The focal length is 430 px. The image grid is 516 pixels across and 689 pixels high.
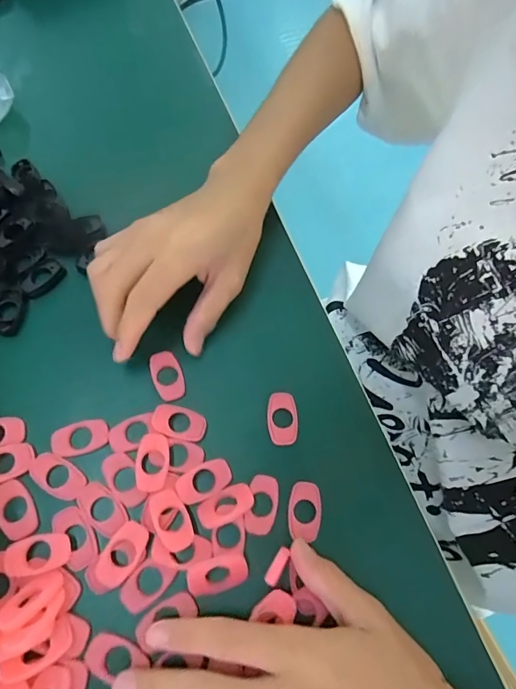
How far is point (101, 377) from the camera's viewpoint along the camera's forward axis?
0.30 meters

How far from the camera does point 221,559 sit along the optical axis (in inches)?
9.12

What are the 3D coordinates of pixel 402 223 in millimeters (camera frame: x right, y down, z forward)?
(110, -92, 326)

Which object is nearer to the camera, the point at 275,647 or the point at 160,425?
the point at 275,647

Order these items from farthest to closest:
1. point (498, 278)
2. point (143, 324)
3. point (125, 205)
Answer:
point (125, 205)
point (498, 278)
point (143, 324)

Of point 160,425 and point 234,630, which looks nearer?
point 234,630

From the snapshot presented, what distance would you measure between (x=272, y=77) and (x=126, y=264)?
1.628 feet

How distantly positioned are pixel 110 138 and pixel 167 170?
97mm

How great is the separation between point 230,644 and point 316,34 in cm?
41.7

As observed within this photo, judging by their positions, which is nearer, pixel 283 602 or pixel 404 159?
pixel 283 602

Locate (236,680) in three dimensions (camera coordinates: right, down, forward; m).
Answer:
(-0.010, 0.159, 0.203)

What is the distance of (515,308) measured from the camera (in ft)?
0.96

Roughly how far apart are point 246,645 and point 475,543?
209 millimetres

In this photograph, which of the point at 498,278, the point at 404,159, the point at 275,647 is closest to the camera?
the point at 275,647

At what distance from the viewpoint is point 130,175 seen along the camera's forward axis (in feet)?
2.03

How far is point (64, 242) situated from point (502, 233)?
11.76 inches

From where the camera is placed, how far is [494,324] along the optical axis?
305mm

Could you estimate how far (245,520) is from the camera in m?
0.25

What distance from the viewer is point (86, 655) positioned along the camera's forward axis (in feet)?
0.71

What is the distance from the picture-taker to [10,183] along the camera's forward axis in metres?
0.31

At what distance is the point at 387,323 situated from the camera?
37.0 cm

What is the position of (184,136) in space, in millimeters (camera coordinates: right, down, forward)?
(-105, -297, 612)

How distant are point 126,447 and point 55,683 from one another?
0.379 feet
